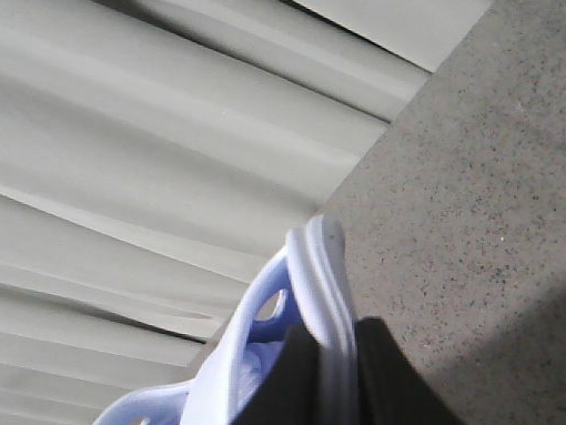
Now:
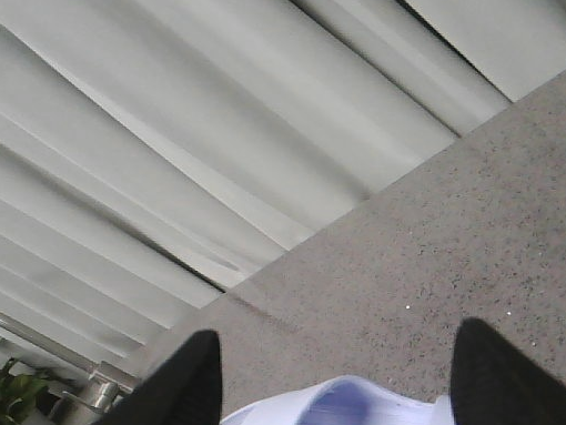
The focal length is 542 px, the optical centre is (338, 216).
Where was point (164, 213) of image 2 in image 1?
[113, 286]
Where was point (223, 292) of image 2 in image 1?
[204, 343]
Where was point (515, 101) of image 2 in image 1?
[434, 71]
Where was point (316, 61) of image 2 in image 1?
[214, 87]
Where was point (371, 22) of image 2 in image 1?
[256, 31]
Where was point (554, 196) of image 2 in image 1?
[500, 169]
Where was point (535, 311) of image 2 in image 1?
[513, 307]
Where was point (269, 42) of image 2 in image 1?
[156, 82]
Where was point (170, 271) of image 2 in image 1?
[143, 339]
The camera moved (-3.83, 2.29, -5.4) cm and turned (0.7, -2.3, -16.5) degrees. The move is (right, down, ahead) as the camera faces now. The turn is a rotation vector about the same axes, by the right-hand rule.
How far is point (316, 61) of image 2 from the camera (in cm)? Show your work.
Same point in image 1: (214, 87)
Lens distortion: small
With the camera's turn undone = (214, 87) rotated by (-0.7, 2.3, 16.5) degrees = (277, 68)
Parallax in x = 277 − 316 = -39 px
Pixels from centre = 277 − 338 = -61 px
Depth = (focal length × move right − pixels from centre × move ahead) ÷ parallax = (542 × (-3.83) − (-61) × (-5.4)) ÷ (-39) = (-2075.86 − 329.4) ÷ (-39) = -2405.26 ÷ (-39) = 61.7 cm
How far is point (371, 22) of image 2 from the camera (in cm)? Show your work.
Same point in image 1: (256, 31)
Lens distortion: small
With the camera's turn undone = (256, 31) rotated by (-0.7, 2.3, 16.5) degrees = (333, 26)
Parallax in x = 333 − 371 = -38 px
Pixels from centre = 333 − 338 = -5 px
Depth = (focal length × move right − pixels from centre × move ahead) ÷ parallax = (542 × (-3.83) − (-5) × (-5.4)) ÷ (-38) = (-2075.86 − 27) ÷ (-38) = -2102.86 ÷ (-38) = 55.3 cm
